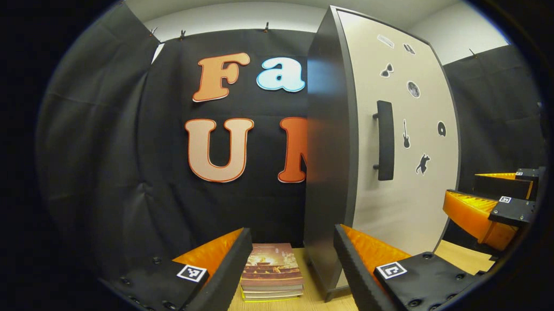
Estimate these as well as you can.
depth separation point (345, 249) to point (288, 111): 621 mm.
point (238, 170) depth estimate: 712 mm.
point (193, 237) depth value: 732 mm.
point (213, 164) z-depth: 711 mm.
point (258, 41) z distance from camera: 749 mm.
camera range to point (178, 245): 697 mm.
